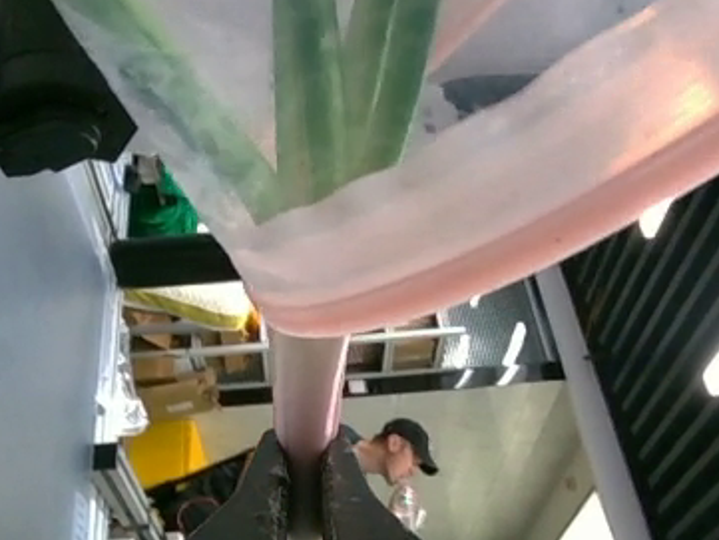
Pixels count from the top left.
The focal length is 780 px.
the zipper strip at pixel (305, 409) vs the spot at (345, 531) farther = zipper strip at pixel (305, 409)
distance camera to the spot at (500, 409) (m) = 4.52
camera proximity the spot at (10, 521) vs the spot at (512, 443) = spot at (10, 521)
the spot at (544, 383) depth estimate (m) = 4.50
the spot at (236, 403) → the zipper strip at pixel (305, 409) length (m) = 4.55
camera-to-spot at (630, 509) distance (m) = 4.05
